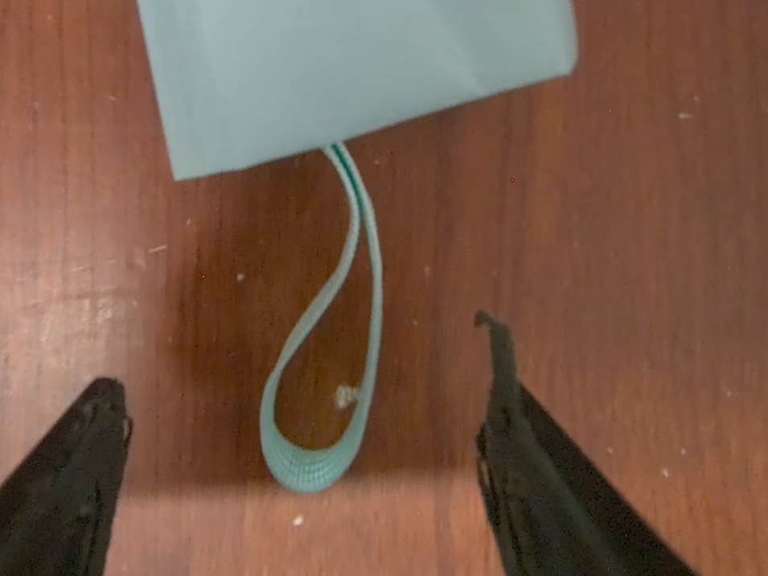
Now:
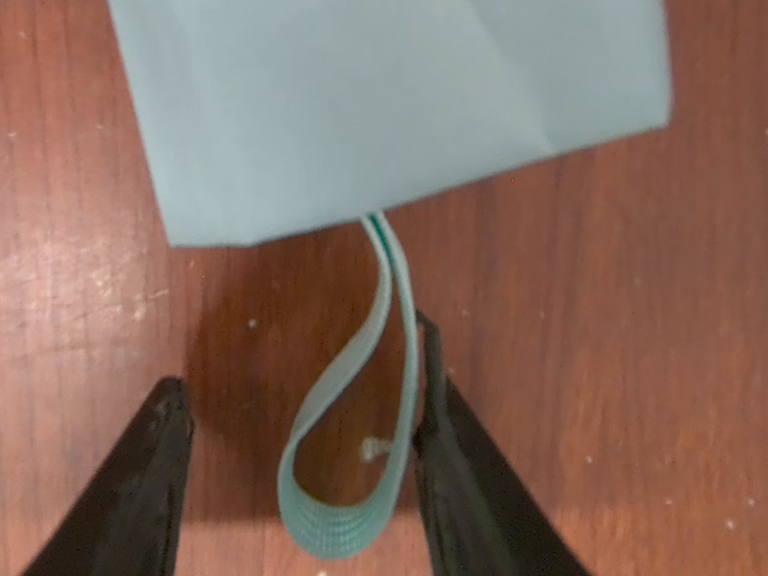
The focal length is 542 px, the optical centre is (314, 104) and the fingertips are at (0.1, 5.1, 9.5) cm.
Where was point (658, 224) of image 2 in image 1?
[591, 194]
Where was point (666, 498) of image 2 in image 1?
[608, 447]
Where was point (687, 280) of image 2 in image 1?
[619, 244]
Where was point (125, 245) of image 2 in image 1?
[130, 204]
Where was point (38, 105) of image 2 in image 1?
[60, 78]
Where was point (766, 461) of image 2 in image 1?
[695, 413]
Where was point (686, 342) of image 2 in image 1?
[620, 300]
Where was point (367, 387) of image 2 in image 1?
[341, 335]
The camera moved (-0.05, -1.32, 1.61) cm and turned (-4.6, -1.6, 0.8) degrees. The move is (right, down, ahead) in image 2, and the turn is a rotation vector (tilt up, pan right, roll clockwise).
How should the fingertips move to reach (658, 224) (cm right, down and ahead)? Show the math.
In image 1: (591, 194)
Lens distortion: small
Without the rotation = (591, 194) rotated by (4.6, 1.6, -0.8) degrees = (608, 147)
Shift in y = 147 - 224 = -77 px
Pixels from centre = 147 - 104 = 43 px
Depth = (focal length × move down - pixels from centre × move ahead) / shift = (542 × (-1.32) - 43 × 1.61) / (-77) = (-715.44 - 69.23) / (-77) = -784.67 / (-77) = 10.2 cm
Right of the camera ≈ 6.5 cm
Down from the camera ≈ 2.1 cm
From the fingertips = (right, down, depth) - fingertips = (6.5, 2.1, 10.2) - (0.1, 5.1, 9.5) = (6.4, -3.0, 0.7) cm
Between the fingers? no
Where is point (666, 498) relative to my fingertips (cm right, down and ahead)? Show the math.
In image 1: (608, 447)
Lens distortion: small
Without the rotation = (608, 447) rotated by (4.6, 1.6, -0.8) degrees = (618, 390)
Shift in y = 390 - 498 = -108 px
Pixels from centre = 390 - 104 = 286 px
Depth = (focal length × move down - pixels from centre × move ahead) / shift = (542 × (-1.32) - 286 × 1.61) / (-108) = (-715.44 - 460.46) / (-108) = -1175.9 / (-108) = 10.9 cm
Right of the camera ≈ 7.1 cm
Down from the camera ≈ 7.4 cm
From the fingertips = (right, down, depth) - fingertips = (7.1, 7.4, 10.9) - (0.1, 5.1, 9.5) = (7.0, 2.3, 1.4) cm
Between the fingers? no
